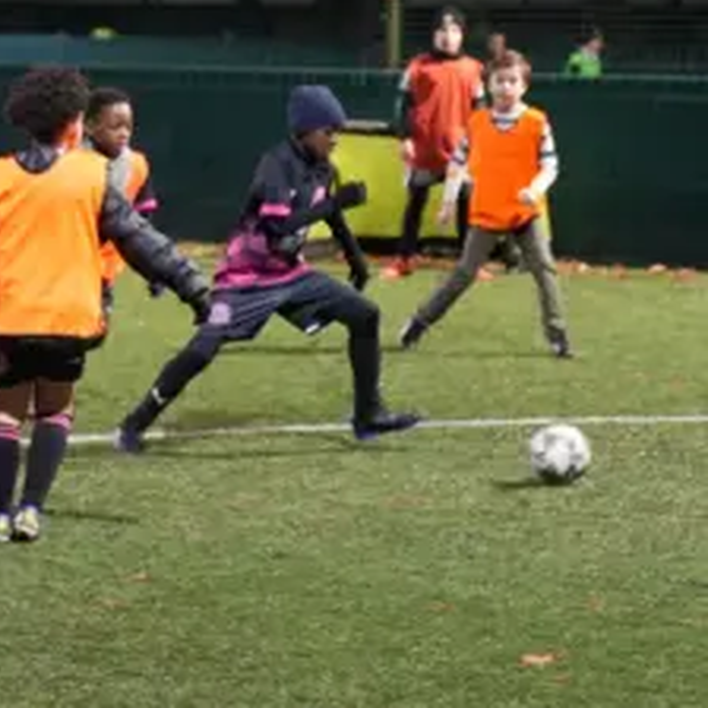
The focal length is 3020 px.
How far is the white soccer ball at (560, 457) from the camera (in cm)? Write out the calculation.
Edge pixels: (528, 454), (592, 454)
True span ≈ 24.1 cm
Apparent span = 592 − 528 = 64 px
Depth = focal length × true span ÷ apparent span = 3020 × 24.1 ÷ 64 = 1137.2 cm
